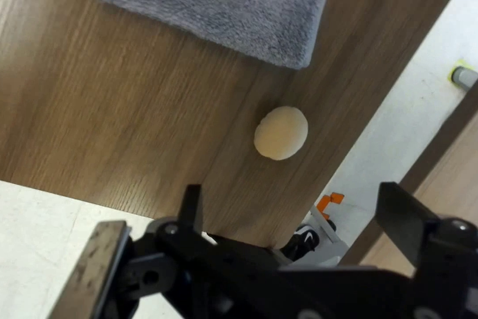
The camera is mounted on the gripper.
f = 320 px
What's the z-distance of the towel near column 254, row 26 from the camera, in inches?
10.4 in
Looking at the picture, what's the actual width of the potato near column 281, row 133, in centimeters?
5.7 cm
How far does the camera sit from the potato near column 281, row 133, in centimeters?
30.3 cm
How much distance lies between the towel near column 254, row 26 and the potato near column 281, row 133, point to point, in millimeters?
96 mm
